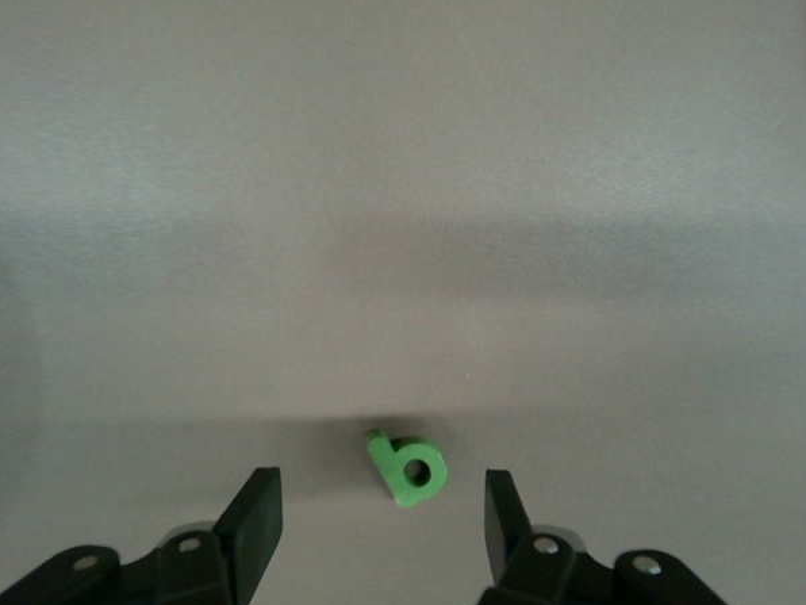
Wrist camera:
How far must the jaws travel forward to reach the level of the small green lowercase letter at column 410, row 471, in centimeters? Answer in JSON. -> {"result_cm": 4.5}
